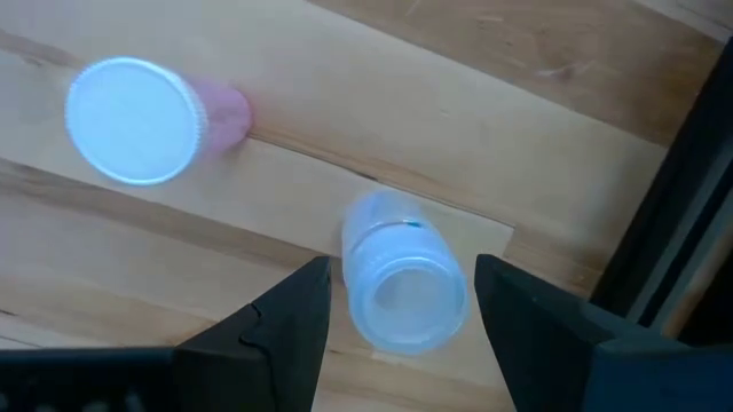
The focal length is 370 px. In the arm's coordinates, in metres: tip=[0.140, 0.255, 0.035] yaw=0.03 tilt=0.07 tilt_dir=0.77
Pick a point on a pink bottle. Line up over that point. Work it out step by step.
Pink bottle: at (154, 119)
Where the gripper would land: (409, 270)
Gap right in the image: about -0.059 m
Gap up in the image: about 0.045 m
Image right, in the arm's axes = (cos(yaw), sin(yaw)) = (cos(0.03), sin(0.03)) = (1.000, 0.030)
Image up, in the arm's axes = (-sin(yaw), cos(yaw)) = (-0.030, 1.000)
Move = gap right * image right + gap up * image up = -0.059 * (1.000, 0.030) + 0.045 * (-0.030, 1.000) = (-0.060, 0.043) m
Target = tip + move = (0.140, 0.255) + (-0.060, 0.043) = (0.080, 0.298) m
Length of the move = sqrt((-0.060)^2 + 0.043^2) = 0.074 m
Lined up before the move (within 0.02 m)? 0.074 >= 0.02, so no
